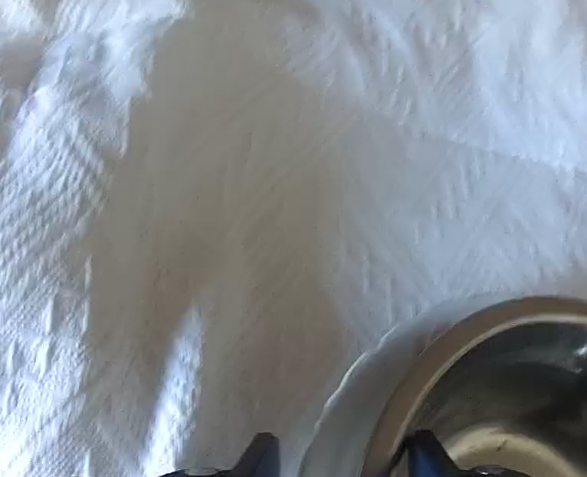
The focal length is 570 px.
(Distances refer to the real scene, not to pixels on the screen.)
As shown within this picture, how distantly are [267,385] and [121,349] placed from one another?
0.057 m

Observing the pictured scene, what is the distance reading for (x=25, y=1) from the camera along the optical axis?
0.190 metres

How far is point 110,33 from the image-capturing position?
197mm

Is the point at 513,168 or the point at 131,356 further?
the point at 513,168

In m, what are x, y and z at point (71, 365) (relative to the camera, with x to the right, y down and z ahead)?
(-0.064, 0.035, 0.152)

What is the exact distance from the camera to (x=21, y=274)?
0.500ft

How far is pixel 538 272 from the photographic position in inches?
10.61

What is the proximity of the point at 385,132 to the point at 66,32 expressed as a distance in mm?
154

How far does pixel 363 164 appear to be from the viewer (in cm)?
26.3

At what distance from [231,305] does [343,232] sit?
6.9cm

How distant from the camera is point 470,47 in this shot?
0.301 meters

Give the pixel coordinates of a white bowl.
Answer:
(329, 476)

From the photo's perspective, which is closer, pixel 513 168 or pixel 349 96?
pixel 349 96

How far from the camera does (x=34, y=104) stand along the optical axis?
0.177 m

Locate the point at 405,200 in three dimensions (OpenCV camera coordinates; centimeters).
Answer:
(5.2, -1.8, 26.5)

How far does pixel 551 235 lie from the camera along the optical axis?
0.285 m

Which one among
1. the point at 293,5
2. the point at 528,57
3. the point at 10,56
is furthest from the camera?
the point at 528,57

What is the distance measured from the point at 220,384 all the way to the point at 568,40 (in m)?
0.302
